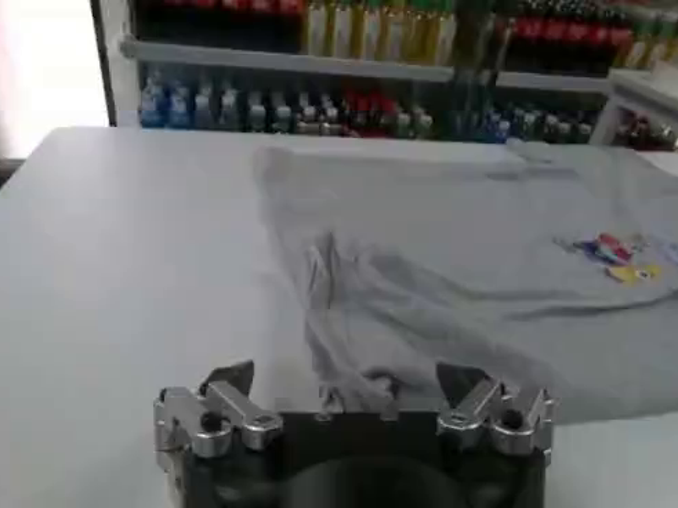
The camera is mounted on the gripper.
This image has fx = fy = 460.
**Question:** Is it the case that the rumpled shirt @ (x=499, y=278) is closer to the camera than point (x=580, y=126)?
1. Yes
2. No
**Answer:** 1.

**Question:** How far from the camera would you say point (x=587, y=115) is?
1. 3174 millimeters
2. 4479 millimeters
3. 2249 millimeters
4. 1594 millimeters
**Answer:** 4.

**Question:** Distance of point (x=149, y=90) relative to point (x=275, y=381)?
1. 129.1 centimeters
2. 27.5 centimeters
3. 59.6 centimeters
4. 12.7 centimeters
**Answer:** 1.

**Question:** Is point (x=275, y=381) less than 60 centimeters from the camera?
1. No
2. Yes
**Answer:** 2.

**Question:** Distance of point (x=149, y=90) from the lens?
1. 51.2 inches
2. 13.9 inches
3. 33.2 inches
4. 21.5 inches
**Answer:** 1.

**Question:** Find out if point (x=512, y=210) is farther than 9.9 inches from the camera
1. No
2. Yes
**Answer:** 2.

